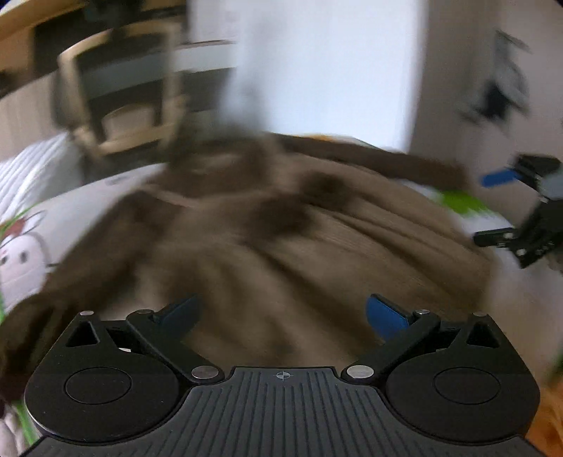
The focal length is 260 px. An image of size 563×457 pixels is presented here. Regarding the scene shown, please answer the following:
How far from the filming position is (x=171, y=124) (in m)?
0.958

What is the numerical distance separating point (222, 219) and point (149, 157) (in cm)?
94.0

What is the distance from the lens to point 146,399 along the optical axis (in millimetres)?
46

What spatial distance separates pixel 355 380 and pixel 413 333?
1.26 inches

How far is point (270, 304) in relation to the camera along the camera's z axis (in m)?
0.191

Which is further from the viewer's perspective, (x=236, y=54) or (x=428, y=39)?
(x=236, y=54)

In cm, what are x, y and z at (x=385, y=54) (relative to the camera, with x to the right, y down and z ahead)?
(31.1, -53.3, 60.9)

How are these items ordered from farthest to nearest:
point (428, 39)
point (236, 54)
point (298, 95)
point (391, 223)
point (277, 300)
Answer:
1. point (236, 54)
2. point (298, 95)
3. point (428, 39)
4. point (391, 223)
5. point (277, 300)

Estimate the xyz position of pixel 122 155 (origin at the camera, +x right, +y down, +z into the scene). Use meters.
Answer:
(-0.662, -0.318, 0.918)

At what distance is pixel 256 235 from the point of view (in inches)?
9.60

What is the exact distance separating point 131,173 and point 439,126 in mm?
969

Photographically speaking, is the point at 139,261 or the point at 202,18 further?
the point at 202,18

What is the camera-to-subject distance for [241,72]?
1.340m

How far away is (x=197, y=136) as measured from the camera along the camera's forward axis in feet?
6.074

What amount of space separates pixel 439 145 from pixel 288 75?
0.711 metres

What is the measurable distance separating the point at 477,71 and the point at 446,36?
0.359 meters

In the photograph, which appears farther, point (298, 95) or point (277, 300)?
point (298, 95)

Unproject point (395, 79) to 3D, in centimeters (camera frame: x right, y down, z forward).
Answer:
(33.5, -45.2, 62.7)

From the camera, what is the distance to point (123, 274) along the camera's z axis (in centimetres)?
21.1

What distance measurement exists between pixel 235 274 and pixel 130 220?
15.5 cm

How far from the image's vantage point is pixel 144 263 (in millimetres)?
210

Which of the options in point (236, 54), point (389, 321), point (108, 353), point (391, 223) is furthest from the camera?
point (236, 54)

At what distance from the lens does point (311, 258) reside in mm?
222
